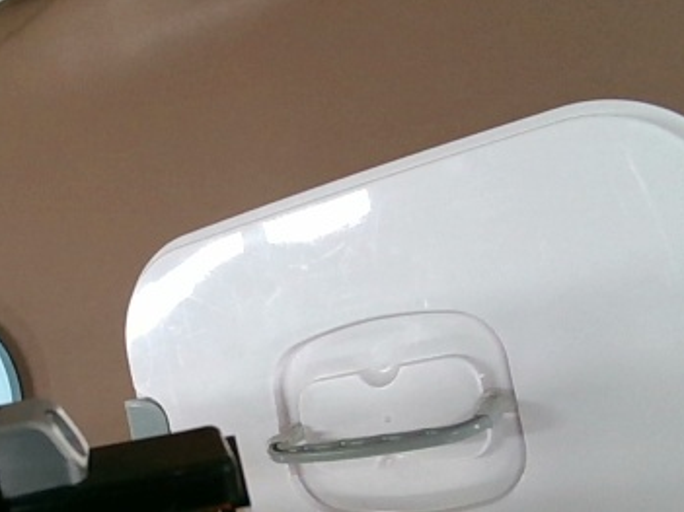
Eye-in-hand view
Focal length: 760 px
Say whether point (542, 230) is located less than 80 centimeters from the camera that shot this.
yes
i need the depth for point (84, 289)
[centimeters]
67.1
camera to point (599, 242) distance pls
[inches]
12.8
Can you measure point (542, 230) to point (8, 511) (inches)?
10.4
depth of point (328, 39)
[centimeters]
55.9
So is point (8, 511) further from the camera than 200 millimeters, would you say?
no
